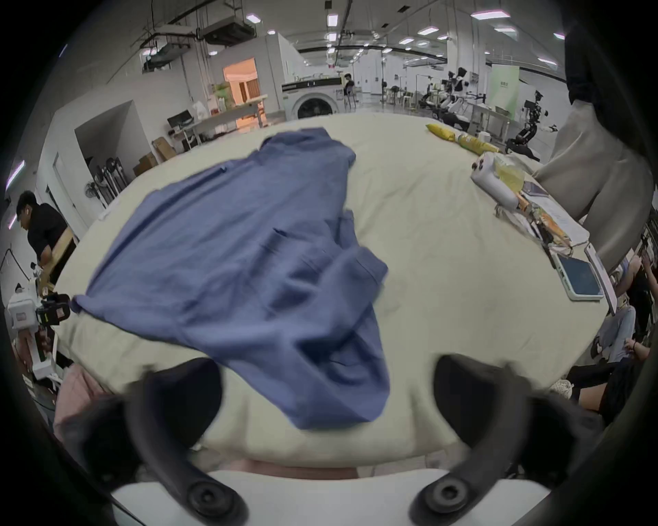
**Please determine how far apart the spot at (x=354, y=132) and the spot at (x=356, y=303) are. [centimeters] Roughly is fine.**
They're about 56 centimeters apart.

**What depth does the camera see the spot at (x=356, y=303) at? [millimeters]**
Somewhere near 146 millimeters.

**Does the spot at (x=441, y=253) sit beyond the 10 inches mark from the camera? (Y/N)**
N

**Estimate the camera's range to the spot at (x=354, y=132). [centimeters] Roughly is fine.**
Roughly 50 centimeters.

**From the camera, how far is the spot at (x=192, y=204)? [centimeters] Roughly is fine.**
Its depth is about 33 centimeters.

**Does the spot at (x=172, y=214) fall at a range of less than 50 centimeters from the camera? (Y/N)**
Y

